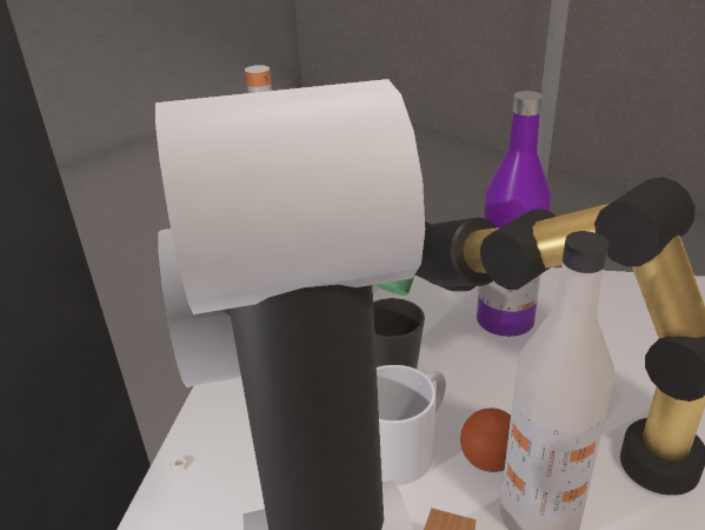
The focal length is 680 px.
What distance is point [102, 504] from the camera at, in centimetres? No need to be exact. Answer in a sentence.
=> From where the picture was taken, point [102, 504] is about 125 cm away.
I'd like to know the distance between point [501, 398] and the ball at [486, 438]. Use centimetres. No need to be exact. Answer in a sentence.
=> distance from point [501, 398] to the ball at [486, 438] is roughly 13 cm
Checking: how far is the ball at [486, 438] from my camera right now, in centimetres? No need to be exact. Answer in a sentence.
=> From the viewpoint of this photo, the ball at [486, 438] is 65 cm away.
Can you tell how far the bottle at [559, 405] is from the camera, in centimetres? No need to be exact. Answer in a sentence.
=> Looking through the camera, the bottle at [559, 405] is about 51 cm away.
In this photo, does point [672, 494] lie less than 100 cm from the point the shot was taken from? True or false?
=> true
Is point [501, 398] farther from the camera than point [386, 103], or is it the other way around? Answer in a sentence.
=> In terms of distance to the camera, between point [501, 398] and point [386, 103] the larger belongs to point [501, 398].
